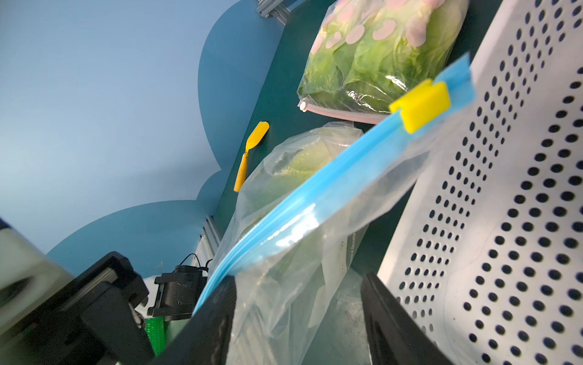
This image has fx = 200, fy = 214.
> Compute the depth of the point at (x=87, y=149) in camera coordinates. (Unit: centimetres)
about 54.5 cm
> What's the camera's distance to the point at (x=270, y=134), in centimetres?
about 56.4 cm
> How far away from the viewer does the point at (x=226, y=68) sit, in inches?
about 27.4 in
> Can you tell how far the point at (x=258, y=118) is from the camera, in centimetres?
about 66.2 cm
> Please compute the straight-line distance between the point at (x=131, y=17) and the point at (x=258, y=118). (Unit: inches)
about 16.3 in
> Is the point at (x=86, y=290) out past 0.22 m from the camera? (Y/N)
N
